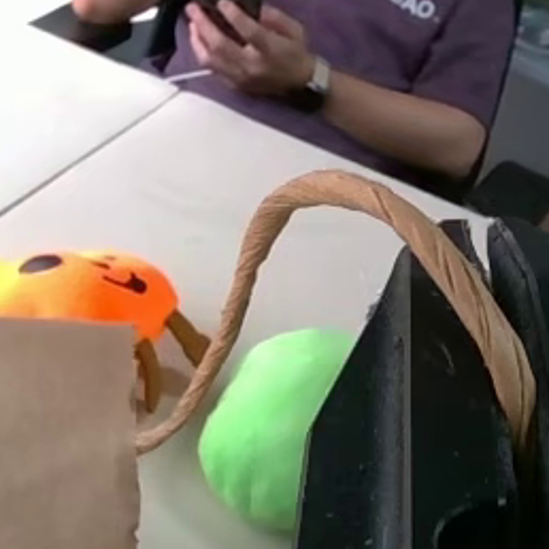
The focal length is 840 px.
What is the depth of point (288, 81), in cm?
95.9
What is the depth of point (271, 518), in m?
0.316
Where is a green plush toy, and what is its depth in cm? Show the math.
Position in the image: (258, 426)
Endpoints: (238, 511), (296, 333)
Span in pixels = sqrt((296 - 238)**2 + (511 - 333)**2) = 187 px
Real span ~ 7.2 cm
Distance = focal length * real span / span in pixels = 840 * 7.2 / 187 = 32.3 cm
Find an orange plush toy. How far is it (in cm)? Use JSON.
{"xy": [118, 288], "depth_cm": 34.6}
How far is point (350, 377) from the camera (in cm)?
7.1
